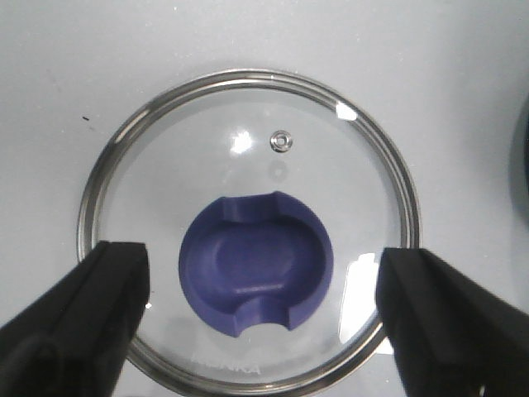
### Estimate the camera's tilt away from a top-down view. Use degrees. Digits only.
7

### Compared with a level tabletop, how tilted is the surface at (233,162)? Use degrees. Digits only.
0

